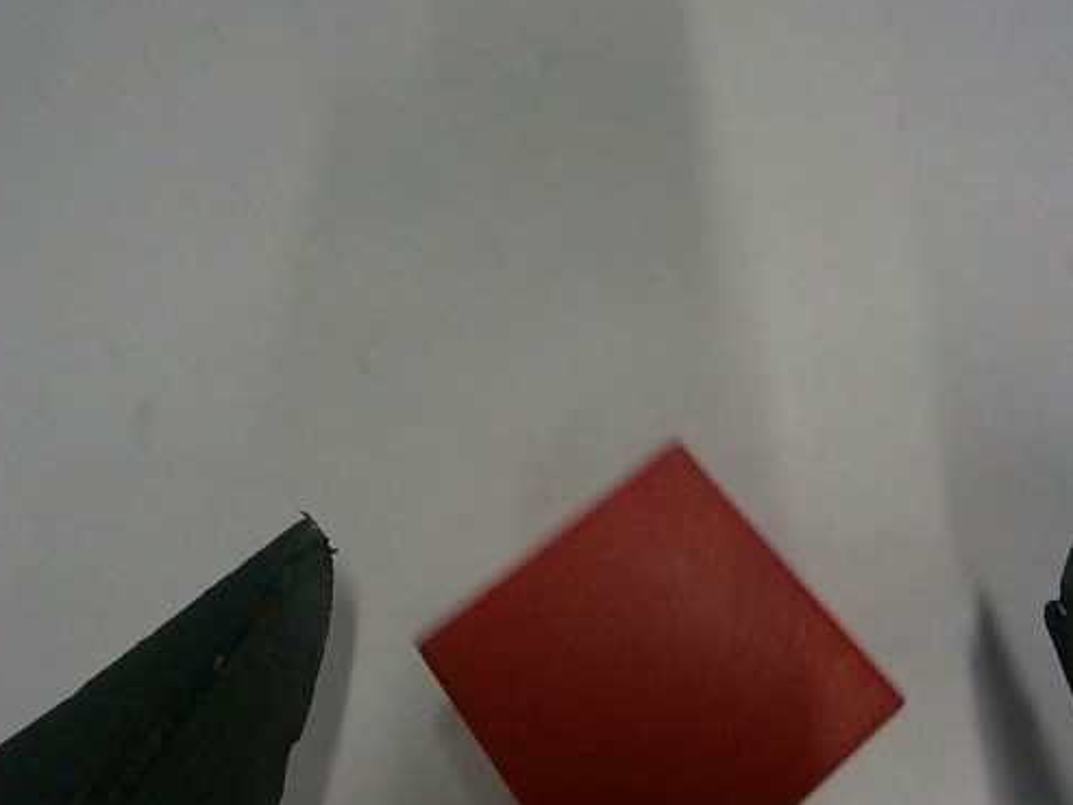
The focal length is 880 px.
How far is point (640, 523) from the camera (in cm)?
9.1
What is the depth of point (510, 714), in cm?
8.4
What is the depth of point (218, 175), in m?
0.140
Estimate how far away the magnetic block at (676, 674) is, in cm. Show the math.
True span ≈ 3.4 cm
Edge pixels: (517, 799), (797, 579)
Apparent span = √((797 − 517)² + (799 − 579)²) = 356 px
Distance from the camera = focal length × true span ÷ apparent span = 880 × 3.4 ÷ 356 = 8.4 cm
